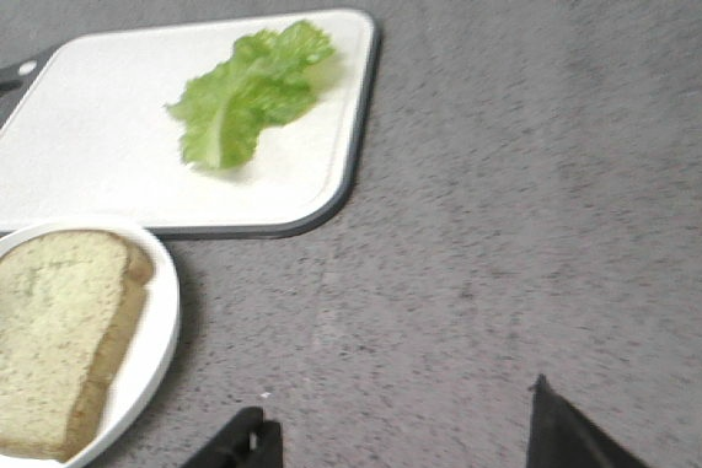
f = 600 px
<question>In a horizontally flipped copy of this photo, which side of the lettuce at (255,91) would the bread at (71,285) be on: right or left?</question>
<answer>Right</answer>
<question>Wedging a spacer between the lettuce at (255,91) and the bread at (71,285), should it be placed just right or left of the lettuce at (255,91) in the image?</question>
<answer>Left</answer>
